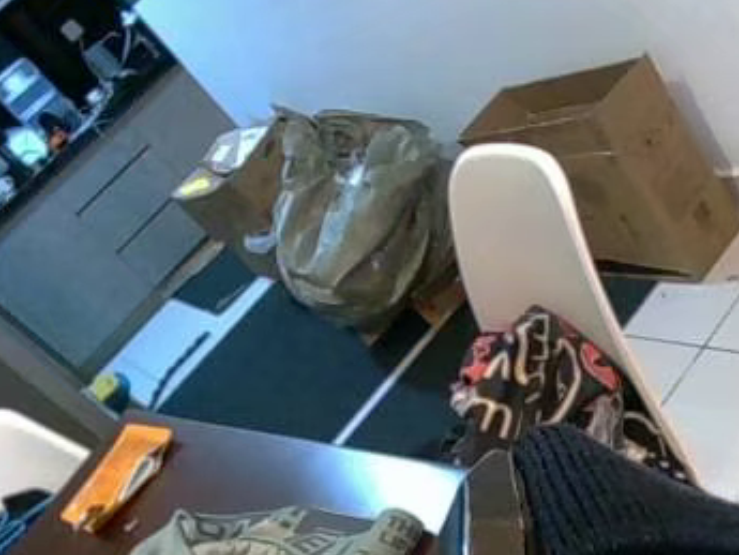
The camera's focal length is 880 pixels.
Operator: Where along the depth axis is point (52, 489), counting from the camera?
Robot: 133.0 centimetres
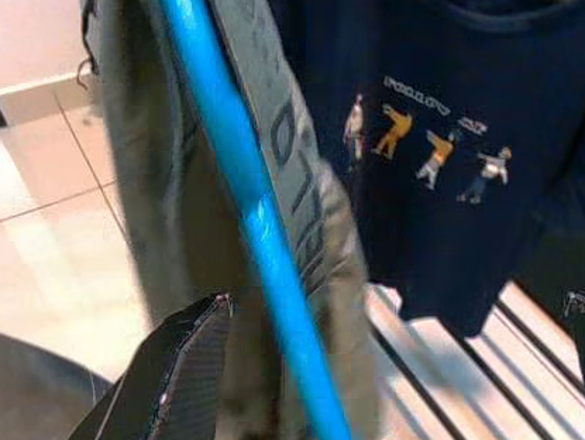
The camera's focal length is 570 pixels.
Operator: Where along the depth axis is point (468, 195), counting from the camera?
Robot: 57.6 centimetres
